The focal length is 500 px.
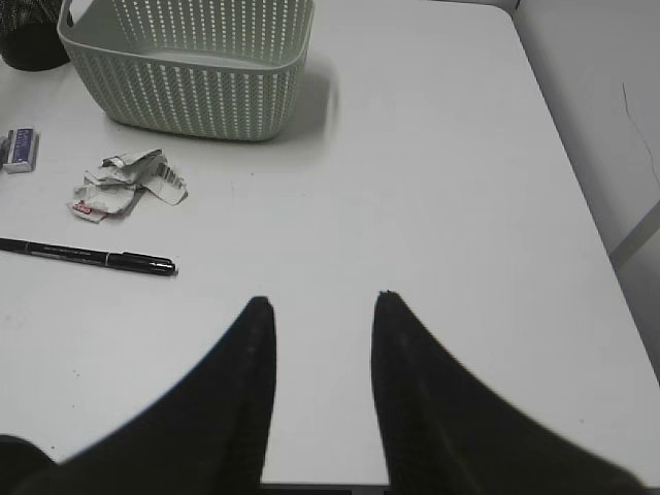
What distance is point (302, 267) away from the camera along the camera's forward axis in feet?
1.276

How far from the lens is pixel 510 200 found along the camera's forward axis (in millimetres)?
447

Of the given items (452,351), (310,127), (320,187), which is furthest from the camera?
(310,127)

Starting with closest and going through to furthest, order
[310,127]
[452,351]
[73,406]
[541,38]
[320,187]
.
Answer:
[73,406] → [452,351] → [320,187] → [310,127] → [541,38]

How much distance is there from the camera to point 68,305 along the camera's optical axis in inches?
14.05

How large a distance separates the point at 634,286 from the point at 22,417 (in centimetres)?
45.9

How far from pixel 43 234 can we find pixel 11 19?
0.229 m

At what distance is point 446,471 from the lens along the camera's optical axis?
6.1 centimetres

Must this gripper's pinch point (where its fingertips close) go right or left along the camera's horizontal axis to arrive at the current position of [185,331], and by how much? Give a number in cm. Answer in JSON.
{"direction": "left", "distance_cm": 10.1}

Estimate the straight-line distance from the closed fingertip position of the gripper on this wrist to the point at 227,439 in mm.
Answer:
57

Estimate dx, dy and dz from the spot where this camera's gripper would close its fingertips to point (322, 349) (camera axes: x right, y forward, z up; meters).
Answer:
(-0.006, 0.229, -0.058)

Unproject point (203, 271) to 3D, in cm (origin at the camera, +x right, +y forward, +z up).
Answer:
(-9.7, 38.1, -3.3)

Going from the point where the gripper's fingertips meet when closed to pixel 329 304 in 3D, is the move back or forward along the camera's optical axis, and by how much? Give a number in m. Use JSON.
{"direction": "forward", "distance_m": 0.250}

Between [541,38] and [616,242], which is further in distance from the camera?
[541,38]

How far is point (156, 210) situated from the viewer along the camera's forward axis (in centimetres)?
41.2

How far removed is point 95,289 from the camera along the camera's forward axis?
0.366 m

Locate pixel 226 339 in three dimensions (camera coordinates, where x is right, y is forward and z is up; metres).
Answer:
(-0.020, 0.095, -0.021)

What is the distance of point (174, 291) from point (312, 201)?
5.29 inches

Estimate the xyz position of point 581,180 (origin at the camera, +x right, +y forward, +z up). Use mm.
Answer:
(244, 501, 47)

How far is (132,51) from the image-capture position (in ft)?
1.701

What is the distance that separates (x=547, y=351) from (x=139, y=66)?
0.372 meters

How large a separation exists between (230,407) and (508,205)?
0.409 meters

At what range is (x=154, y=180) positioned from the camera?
427 millimetres

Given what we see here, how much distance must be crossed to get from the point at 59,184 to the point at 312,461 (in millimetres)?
301

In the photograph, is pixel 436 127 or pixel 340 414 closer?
pixel 340 414

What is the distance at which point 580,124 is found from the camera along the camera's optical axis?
52.0 cm

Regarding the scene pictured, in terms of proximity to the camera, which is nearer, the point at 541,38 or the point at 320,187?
the point at 320,187
